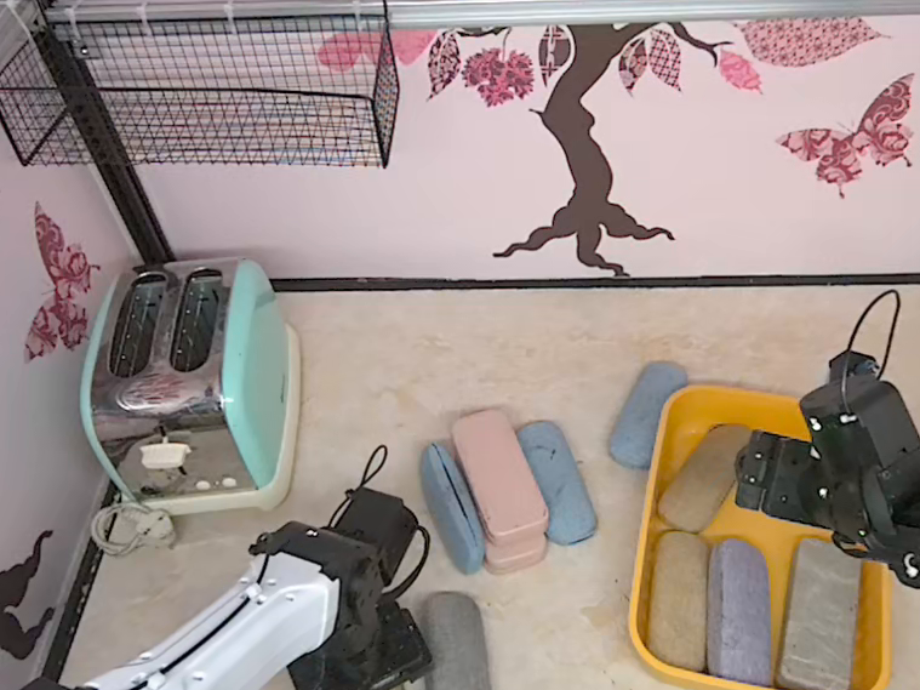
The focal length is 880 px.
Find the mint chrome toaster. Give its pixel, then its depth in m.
(189, 371), 0.896 m
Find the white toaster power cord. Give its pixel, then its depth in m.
(119, 529), 0.990 m
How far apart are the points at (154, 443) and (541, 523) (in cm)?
40.8
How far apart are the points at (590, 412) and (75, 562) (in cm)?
62.9
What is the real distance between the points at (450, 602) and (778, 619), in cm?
34.2
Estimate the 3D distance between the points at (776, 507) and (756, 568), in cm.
22.3
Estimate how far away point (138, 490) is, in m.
0.953
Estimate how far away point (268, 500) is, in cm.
98.6
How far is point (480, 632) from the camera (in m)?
0.904
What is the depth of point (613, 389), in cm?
111.9
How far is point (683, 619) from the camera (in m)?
0.887
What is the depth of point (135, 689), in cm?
46.6
